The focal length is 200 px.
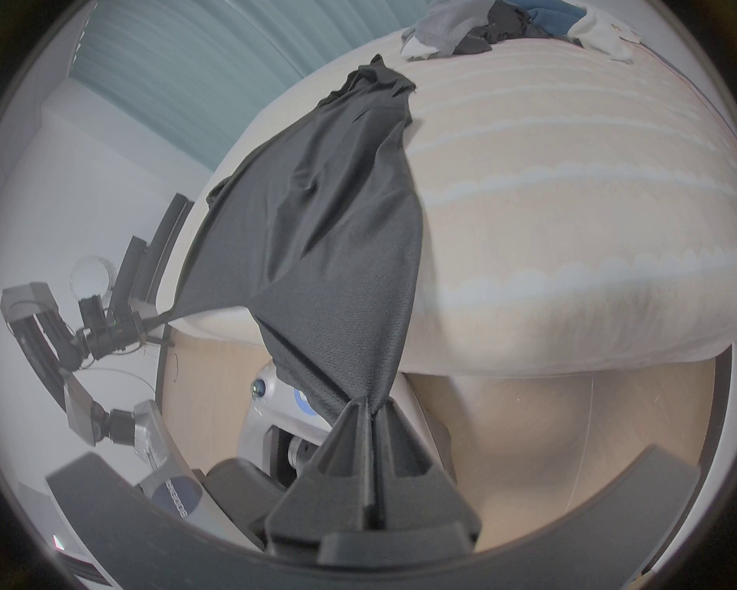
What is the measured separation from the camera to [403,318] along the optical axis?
11.0 centimetres

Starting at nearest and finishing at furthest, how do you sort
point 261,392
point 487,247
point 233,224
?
1. point 487,247
2. point 233,224
3. point 261,392

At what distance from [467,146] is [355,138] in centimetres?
11.3

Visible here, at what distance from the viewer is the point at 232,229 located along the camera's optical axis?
0.292 meters

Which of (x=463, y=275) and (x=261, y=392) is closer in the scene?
(x=463, y=275)

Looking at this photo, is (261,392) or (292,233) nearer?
(292,233)

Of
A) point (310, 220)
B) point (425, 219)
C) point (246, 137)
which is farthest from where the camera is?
point (246, 137)

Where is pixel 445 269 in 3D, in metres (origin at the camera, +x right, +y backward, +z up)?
(0.047, -0.119, 0.015)

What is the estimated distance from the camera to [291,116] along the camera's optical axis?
41.9cm

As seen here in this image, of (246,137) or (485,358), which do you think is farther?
(246,137)

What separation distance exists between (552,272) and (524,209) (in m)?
0.044

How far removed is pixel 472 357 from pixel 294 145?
0.394 m

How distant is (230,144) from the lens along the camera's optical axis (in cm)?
151.9

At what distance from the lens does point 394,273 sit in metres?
0.122

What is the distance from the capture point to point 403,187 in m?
0.144

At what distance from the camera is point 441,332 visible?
0.122 metres

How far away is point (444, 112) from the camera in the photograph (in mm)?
164

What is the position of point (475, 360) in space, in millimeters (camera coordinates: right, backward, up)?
(73, -125, -44)

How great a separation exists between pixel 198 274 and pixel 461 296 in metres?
0.423

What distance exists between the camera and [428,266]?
4.89 inches

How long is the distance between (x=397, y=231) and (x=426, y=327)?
0.217 feet

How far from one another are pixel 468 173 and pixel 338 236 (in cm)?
11.3

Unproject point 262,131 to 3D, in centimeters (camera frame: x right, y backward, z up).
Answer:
(-37.4, -54.2, 57.8)
